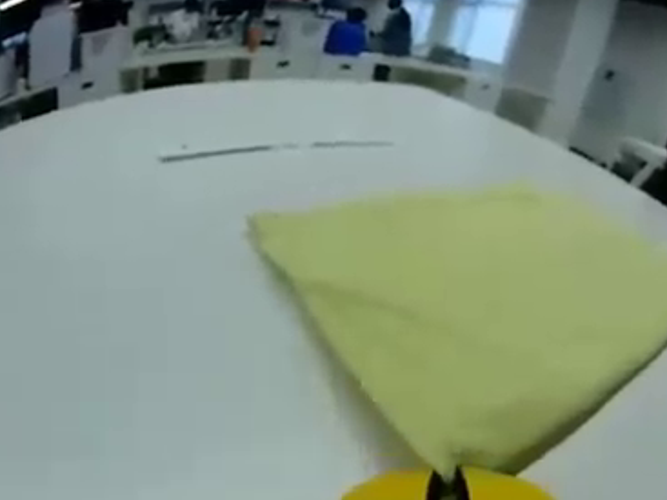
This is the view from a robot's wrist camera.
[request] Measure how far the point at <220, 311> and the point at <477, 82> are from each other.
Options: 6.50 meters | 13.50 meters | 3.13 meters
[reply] 3.13 meters
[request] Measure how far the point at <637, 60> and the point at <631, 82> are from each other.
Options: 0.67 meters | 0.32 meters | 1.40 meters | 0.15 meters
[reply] 0.32 meters
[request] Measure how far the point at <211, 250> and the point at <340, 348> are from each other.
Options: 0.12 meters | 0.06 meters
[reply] 0.12 meters
